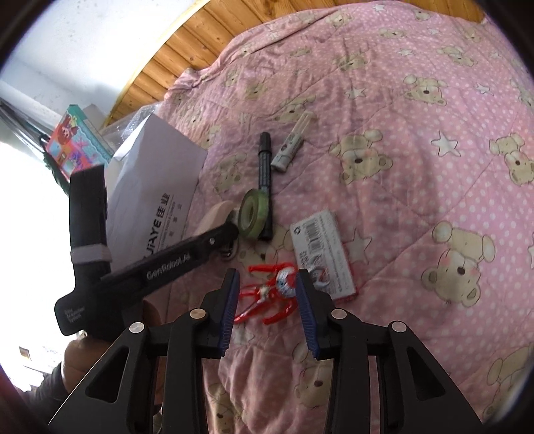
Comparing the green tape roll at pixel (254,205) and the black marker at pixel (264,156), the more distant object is the black marker.
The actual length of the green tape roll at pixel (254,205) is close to 0.05 m.
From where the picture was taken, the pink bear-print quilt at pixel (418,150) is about 0.13 m away.
